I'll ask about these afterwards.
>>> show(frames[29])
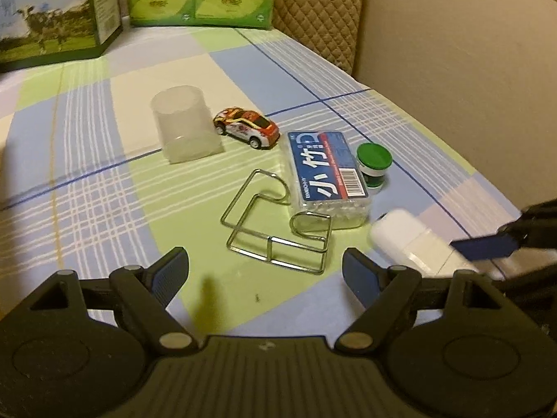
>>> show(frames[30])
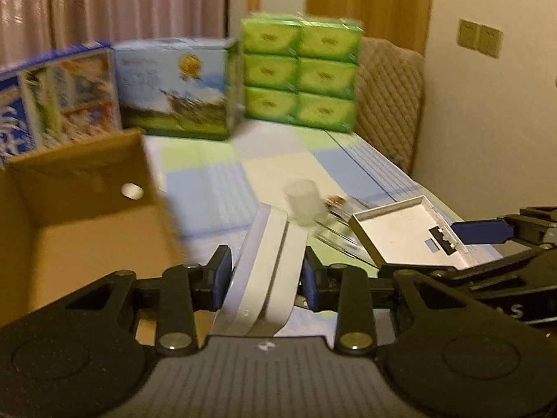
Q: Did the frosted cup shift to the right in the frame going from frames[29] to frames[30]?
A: yes
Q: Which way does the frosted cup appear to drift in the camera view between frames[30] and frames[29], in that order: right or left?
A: left
